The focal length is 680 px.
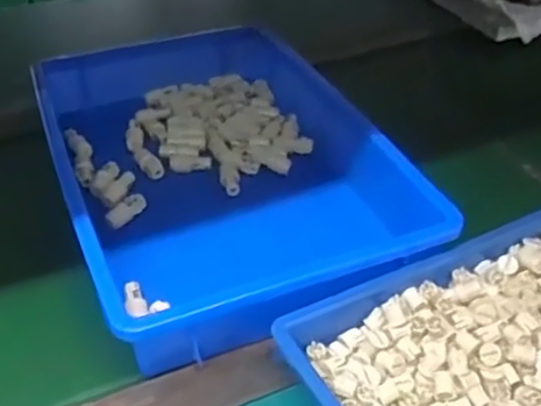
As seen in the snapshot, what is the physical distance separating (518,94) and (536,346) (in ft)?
1.675

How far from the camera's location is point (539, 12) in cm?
92.7

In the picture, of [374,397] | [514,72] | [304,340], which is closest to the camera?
[374,397]

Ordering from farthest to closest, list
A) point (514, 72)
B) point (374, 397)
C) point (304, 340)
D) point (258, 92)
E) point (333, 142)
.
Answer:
point (514, 72) > point (258, 92) > point (333, 142) > point (304, 340) > point (374, 397)

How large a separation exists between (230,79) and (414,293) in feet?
1.336

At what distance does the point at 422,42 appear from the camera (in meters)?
1.055

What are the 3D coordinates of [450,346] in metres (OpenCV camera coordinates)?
(0.134, 0.107, 0.520)

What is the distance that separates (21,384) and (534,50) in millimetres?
762

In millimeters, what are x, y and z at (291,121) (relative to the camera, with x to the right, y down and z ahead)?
(23, -92, 767)

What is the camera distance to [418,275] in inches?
22.01

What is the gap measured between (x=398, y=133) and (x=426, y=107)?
3.33 inches

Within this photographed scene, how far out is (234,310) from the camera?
546mm

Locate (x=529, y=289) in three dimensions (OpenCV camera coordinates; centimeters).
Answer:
(20.4, 6.8, 55.2)

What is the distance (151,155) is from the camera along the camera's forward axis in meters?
0.707

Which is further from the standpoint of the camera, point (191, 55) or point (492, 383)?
point (191, 55)

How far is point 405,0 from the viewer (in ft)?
3.549

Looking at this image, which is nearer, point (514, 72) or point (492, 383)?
point (492, 383)

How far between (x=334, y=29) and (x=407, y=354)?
85.5 centimetres

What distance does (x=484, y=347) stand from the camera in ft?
1.685

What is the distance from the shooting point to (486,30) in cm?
95.2

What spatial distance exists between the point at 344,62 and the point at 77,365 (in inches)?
30.60

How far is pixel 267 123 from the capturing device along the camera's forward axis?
76.5 centimetres
